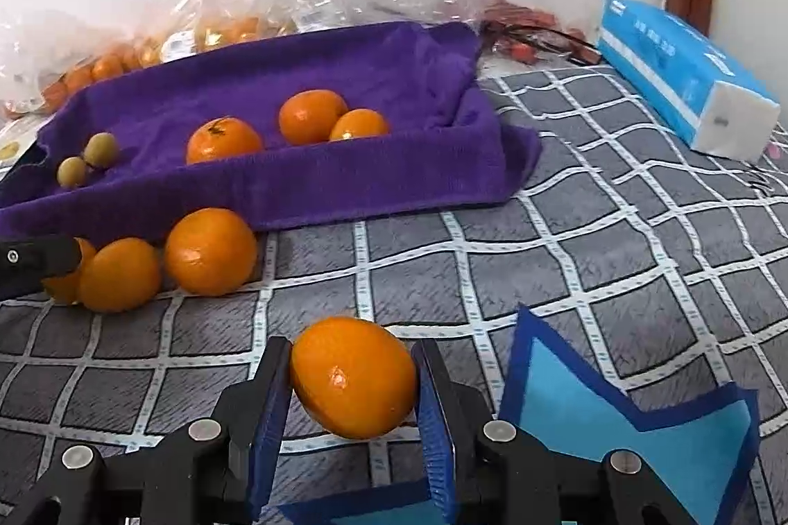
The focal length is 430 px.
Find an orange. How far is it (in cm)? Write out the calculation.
Pixel: (353, 374)
Opposite edges: (291, 377), (416, 377)
Size in the image = 416 - 291 = 125 px
True size ≈ 3.1 cm
Depth = focal length × true size / size in the image = 430 × 3.1 / 125 = 10.7 cm
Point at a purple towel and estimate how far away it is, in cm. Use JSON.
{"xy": [446, 152], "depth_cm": 19.0}
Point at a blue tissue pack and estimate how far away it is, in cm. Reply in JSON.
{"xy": [646, 46], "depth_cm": 23.5}
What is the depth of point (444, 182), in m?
0.194
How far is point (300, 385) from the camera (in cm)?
10.3
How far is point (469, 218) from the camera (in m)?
0.192
